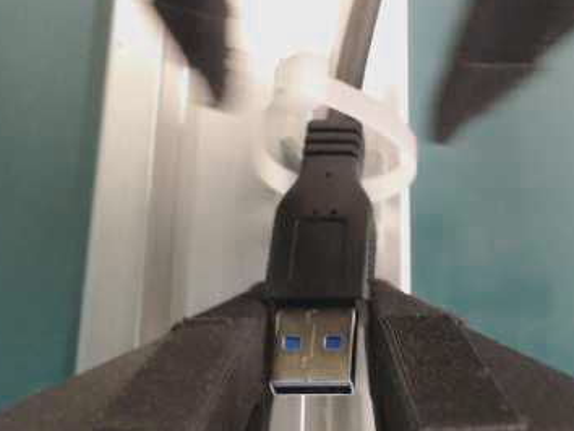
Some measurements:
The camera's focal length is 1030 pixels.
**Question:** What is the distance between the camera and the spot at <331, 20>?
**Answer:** Its depth is about 21.7 cm.

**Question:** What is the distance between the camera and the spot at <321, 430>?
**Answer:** Its depth is about 18.9 cm.

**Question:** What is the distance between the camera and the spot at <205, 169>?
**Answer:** Its depth is about 20.7 cm.

